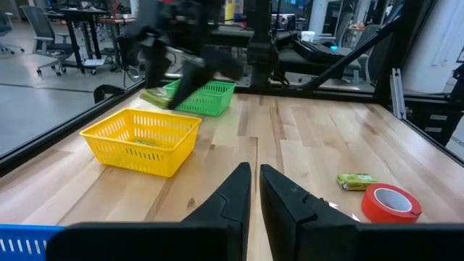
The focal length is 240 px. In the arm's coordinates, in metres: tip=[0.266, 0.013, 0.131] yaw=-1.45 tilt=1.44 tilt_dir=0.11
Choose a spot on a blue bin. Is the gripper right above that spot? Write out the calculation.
Blue bin: pixel (25, 238)
Going straight down, the gripper lands: below the picture
Offset right in the picture ~ -0.194 m
Offset up in the picture ~ 0.055 m
Picture right, in the arm's axes = (cos(yaw), sin(yaw)) = (cos(-1.45), sin(-1.45)) = (0.121, -0.993)
Picture up, in the arm's axes = (-sin(yaw), cos(yaw)) = (0.993, 0.121)
Move = offset right * picture right + offset up * picture up = -0.194 * (0.121, -0.993) + 0.055 * (0.993, 0.121) = (0.031, 0.199) m
Target = tip + move = (0.266, 0.013) + (0.031, 0.199) = (0.297, 0.212) m
Length of the move = sqrt(0.031**2 + 0.199**2) = 0.201 m
Lined up (within 0.02 m)? 0.201 >= 0.02, so no
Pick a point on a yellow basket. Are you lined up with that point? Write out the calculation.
Yellow basket: pixel (126, 133)
Going straight down, the gripper lands: below the picture
Offset right in the picture ~ -0.201 m
Offset up in the picture ~ 0.292 m
Picture right, in the arm's axes = (cos(yaw), sin(yaw)) = (cos(-1.45), sin(-1.45)) = (0.121, -0.993)
Picture up, in the arm's axes = (-sin(yaw), cos(yaw)) = (0.993, 0.121)
Move = offset right * picture right + offset up * picture up = -0.201 * (0.121, -0.993) + 0.292 * (0.993, 0.121) = (0.266, 0.235) m
Target = tip + move = (0.266, 0.013) + (0.266, 0.235) = (0.532, 0.248) m
Length of the move = sqrt(0.266**2 + 0.235**2) = 0.355 m
Lined up (within 0.02 m)? 0.355 >= 0.02, so no
